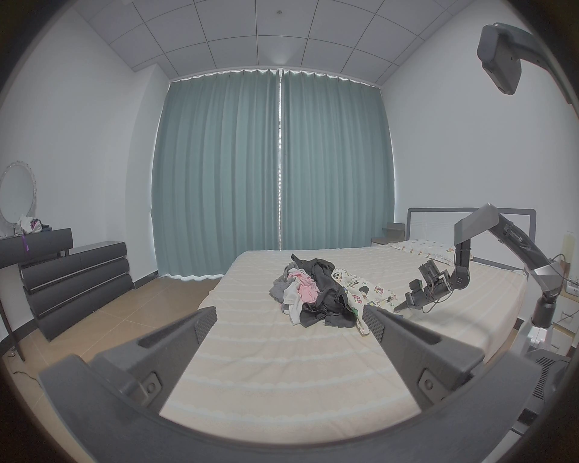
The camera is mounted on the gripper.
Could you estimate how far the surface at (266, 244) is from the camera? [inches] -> 72.1 inches.
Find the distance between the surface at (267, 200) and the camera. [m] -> Its depth is about 1.786 meters.
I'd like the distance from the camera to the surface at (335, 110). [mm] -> It's about 1755 millimeters away.
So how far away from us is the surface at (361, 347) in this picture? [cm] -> Close to 33.8 centimeters.
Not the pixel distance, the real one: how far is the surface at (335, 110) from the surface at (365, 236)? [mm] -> 1786 millimeters
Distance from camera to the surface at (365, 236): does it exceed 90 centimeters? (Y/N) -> Y
